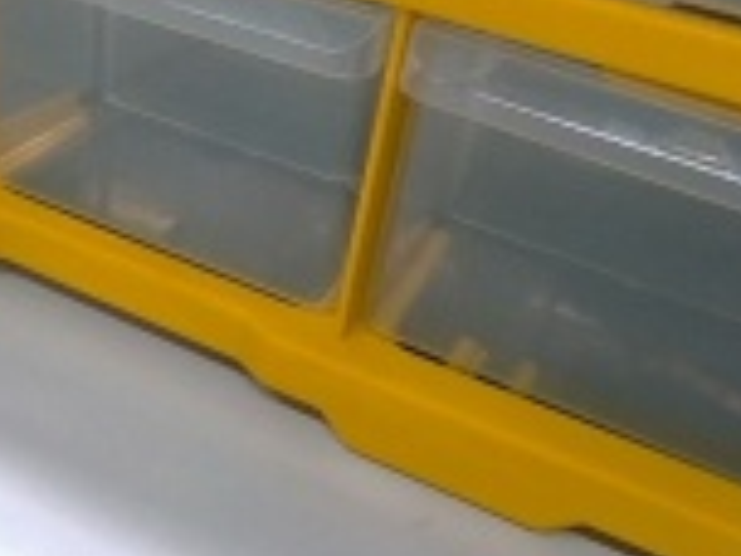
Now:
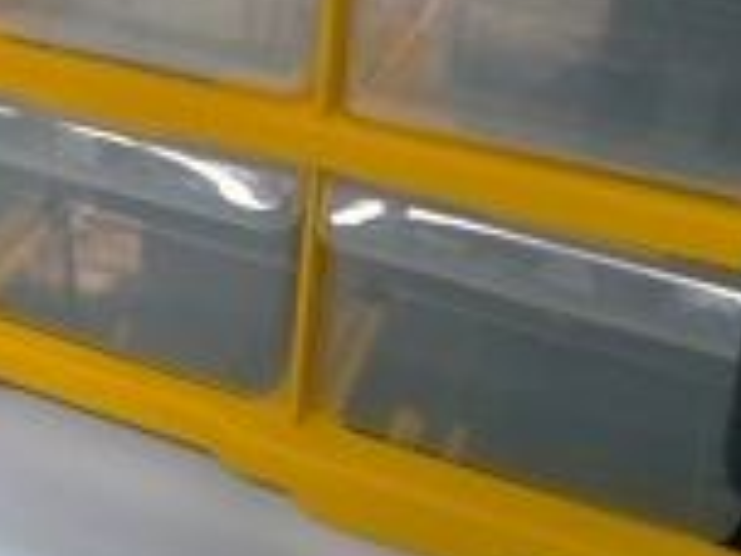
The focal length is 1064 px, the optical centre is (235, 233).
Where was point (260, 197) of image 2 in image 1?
[337, 41]
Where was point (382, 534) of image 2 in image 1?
[429, 471]
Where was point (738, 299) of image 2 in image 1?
out of view
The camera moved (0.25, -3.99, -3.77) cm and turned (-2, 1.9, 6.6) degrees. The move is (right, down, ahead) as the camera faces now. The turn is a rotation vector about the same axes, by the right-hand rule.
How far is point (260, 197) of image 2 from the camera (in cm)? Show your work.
Same point in image 1: (337, 41)
Lens distortion: small
Corrected for the turn = (337, 41) rotated by (2, -1.9, -6.6) degrees = (277, -6)
Parallax in y = -6 - 197 = -203 px
Pixels from centre = -6 - 233 = -239 px
Depth = (focal length × move down - pixels from centre × move ahead) / parallax = (1064 × (-3.99) - (-239) × (-3.77)) / (-203) = (-4245.36 - 901.03) / (-203) = -5146.39 / (-203) = 25.4 cm
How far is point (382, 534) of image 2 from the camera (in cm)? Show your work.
Same point in image 1: (429, 471)
Lens distortion: small
Corrected for the turn = (429, 471) rotated by (2, -1.9, -6.6) degrees = (415, 410)
Parallax in y = 410 - 534 = -124 px
Pixels from centre = 410 - 233 = 177 px
Depth = (focal length × move down - pixels from centre × move ahead) / parallax = (1064 × (-3.99) - 177 × (-3.77)) / (-124) = (-4245.36 - (-667.29)) / (-124) = -3578.07 / (-124) = 28.9 cm
